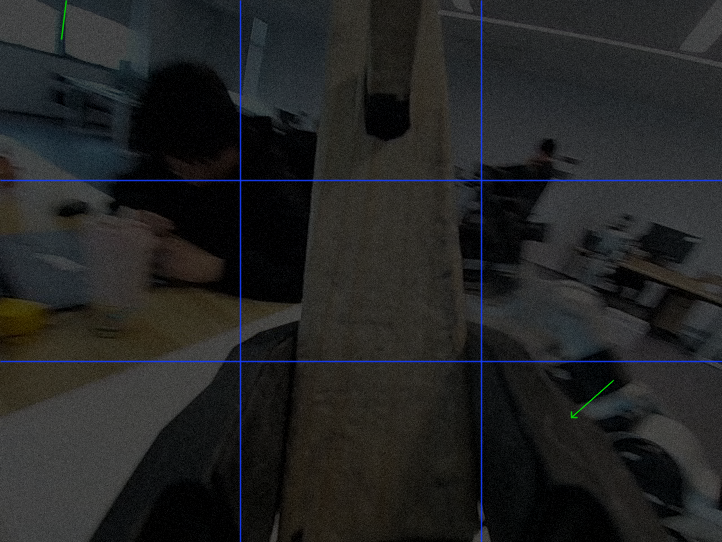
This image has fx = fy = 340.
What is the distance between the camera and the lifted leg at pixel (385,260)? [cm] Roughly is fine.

Approx. 8 cm.

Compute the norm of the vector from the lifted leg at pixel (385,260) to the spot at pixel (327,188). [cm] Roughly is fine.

Approx. 3 cm.

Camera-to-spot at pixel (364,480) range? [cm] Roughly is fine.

Approx. 7 cm.

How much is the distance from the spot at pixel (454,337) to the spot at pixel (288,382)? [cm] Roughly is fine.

Approx. 4 cm.

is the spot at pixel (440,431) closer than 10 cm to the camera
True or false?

True.

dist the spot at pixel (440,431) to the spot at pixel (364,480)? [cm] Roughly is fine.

Approx. 2 cm.

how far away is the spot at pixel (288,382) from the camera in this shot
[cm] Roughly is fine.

Approx. 8 cm.

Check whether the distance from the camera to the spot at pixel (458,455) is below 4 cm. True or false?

False.

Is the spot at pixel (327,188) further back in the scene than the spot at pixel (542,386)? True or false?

True.

